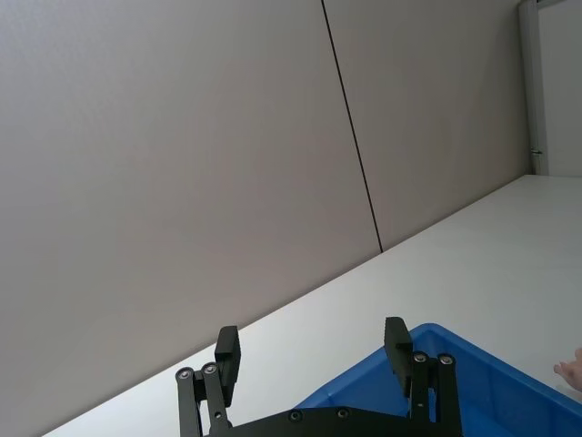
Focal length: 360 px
(1) Which is further into the scene, the spot at pixel x=366, y=226 or the spot at pixel x=180, y=184?
[1] the spot at pixel x=180, y=184
[2] the spot at pixel x=366, y=226
Solution: [2] the spot at pixel x=366, y=226
(2) From the spot at pixel x=164, y=156, how far is the spot at pixel x=366, y=226?
[1] 71 cm
[2] 36 cm
[3] 138 cm
Solution: [2] 36 cm
(3) So how far away from us is the spot at pixel x=565, y=91 in this picture?
[1] 66 cm
[2] 24 cm
[3] 40 cm
[4] 111 cm
Solution: [1] 66 cm
(4) Relative to the camera, is the spot at pixel x=546, y=404 nearer than the spot at pixel x=484, y=295?
[1] Yes
[2] No
Solution: [1] Yes
